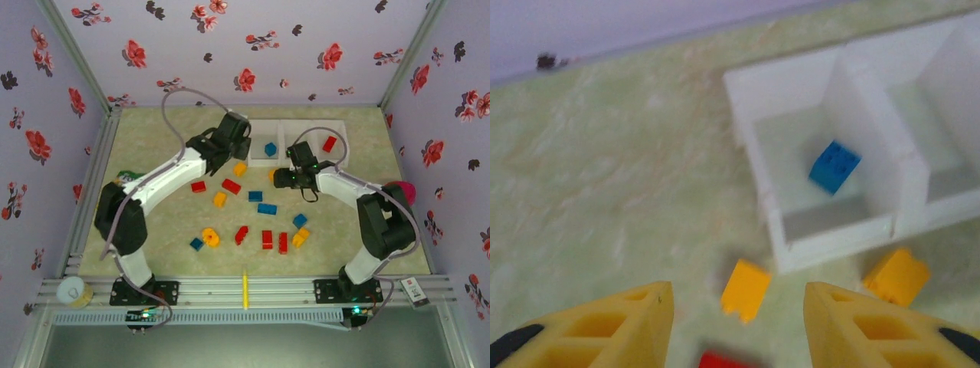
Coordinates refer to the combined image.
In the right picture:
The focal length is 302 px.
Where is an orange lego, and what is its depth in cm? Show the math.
Position in the image: (746, 288)
Endpoints: (735, 312), (757, 266)
Size in the image = √((757 − 735)² + (312 − 266)²) = 51 px
Physical size ≈ 4.1 cm
Depth = focal length × physical size ÷ size in the image = 302 × 4.1 ÷ 51 = 24.3 cm
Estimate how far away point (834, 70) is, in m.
0.294
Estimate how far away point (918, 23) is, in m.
0.395
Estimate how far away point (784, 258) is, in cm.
24.8
